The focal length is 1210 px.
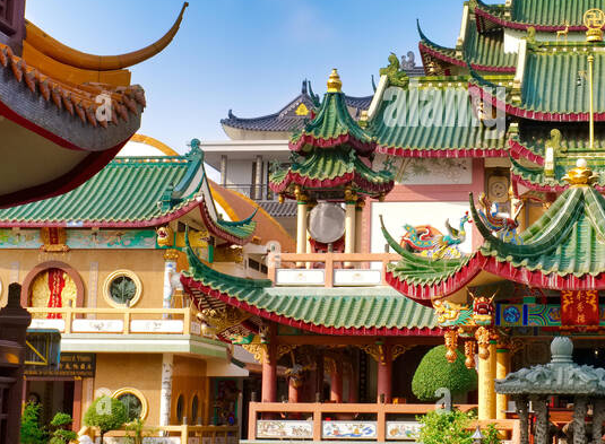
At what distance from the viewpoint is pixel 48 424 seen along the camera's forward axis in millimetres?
36365

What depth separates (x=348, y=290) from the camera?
99.9ft

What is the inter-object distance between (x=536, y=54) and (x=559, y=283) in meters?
19.7

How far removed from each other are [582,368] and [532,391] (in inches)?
29.8

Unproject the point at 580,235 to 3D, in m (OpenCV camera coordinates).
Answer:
(4.46, 0.23, 19.15)

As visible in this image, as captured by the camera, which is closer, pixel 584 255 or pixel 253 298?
pixel 584 255

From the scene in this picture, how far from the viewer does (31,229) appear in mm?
38277

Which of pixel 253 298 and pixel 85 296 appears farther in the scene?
pixel 85 296

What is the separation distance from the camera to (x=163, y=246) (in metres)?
37.3

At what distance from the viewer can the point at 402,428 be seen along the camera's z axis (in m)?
28.1

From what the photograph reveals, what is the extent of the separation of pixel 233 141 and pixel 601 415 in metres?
48.4

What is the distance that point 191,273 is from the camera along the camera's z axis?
29270mm

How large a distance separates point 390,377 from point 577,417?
53.1ft

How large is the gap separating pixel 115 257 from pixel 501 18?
1431 cm

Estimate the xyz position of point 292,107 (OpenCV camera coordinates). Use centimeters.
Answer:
(-52, -618, 6585)

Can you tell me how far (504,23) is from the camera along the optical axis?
127 feet

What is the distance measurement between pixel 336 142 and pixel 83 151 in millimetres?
22934

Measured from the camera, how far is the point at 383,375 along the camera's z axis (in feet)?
99.1

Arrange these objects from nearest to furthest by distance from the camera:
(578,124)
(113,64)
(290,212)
1. (113,64)
2. (578,124)
3. (290,212)

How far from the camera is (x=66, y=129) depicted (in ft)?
30.2

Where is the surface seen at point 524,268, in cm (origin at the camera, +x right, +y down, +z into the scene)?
(340, 72, 1846)

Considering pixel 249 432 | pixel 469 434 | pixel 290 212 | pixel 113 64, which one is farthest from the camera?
pixel 290 212

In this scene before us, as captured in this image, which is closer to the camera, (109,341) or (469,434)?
(469,434)
